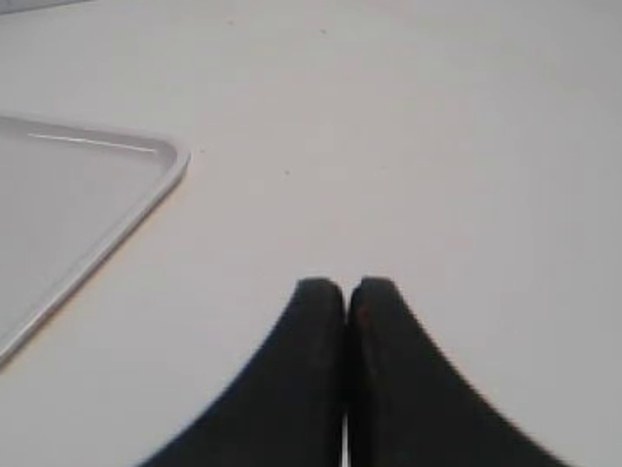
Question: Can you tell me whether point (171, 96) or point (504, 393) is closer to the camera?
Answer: Point (504, 393)

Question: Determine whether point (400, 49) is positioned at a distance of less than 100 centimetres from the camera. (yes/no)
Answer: Yes

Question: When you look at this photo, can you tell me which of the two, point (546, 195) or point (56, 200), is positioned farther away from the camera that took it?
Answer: Point (56, 200)

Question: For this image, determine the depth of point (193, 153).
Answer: Approximately 50.0 centimetres

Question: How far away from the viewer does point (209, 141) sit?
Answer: Approximately 50.7 centimetres

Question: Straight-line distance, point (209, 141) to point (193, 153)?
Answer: Approximately 1.3 centimetres

